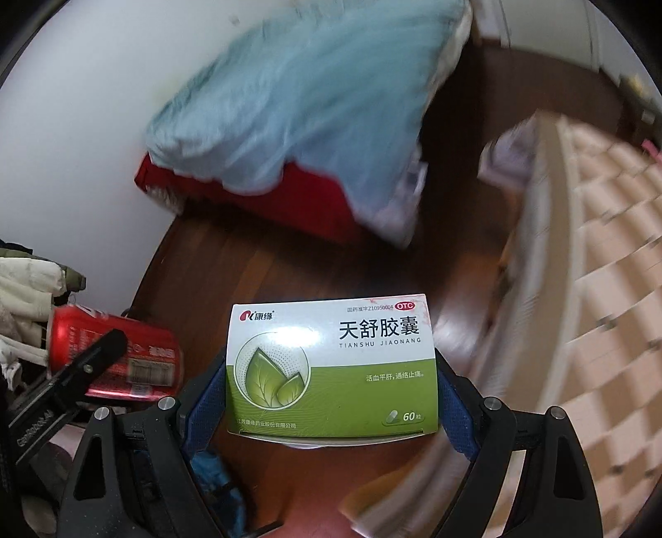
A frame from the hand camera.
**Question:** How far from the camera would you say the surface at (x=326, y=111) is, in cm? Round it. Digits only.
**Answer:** 28

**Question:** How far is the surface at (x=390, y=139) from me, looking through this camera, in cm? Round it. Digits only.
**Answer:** 28

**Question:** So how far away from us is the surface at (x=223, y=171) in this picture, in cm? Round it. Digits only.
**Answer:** 55

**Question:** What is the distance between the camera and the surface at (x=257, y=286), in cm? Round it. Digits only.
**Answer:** 92

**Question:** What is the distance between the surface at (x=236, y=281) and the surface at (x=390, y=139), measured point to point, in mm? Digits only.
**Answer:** 853

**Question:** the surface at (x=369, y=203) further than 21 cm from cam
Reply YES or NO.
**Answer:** YES

